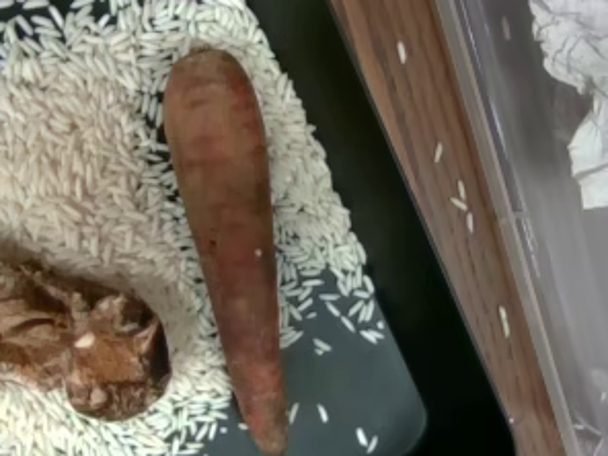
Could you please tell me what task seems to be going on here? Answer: The robot seems to be handling food items lying among loose grains of rice.
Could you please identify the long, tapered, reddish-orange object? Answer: It is a carrot.
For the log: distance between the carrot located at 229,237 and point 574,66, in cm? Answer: 10.9 centimetres.
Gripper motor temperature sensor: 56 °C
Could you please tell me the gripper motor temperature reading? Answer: 56 °C
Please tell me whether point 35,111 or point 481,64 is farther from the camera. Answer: Point 481,64.
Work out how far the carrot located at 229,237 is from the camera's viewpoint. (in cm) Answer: 18.2 centimetres.
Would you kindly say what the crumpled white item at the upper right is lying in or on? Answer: A clear plastic container or surface
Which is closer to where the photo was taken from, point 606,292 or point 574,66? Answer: Point 574,66.
